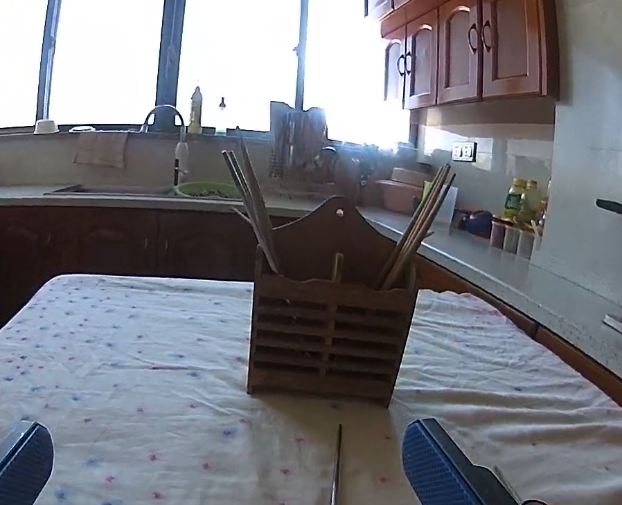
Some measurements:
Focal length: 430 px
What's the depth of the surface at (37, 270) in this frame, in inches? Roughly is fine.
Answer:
51 in or so.
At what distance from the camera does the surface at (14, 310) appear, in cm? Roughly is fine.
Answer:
I'd estimate 131 cm.
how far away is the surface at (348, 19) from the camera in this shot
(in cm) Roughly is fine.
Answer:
About 210 cm.
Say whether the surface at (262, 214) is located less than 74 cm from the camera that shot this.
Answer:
Yes
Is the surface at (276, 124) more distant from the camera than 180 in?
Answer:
No
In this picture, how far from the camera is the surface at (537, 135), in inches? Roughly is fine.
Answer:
I'd say 54 in.
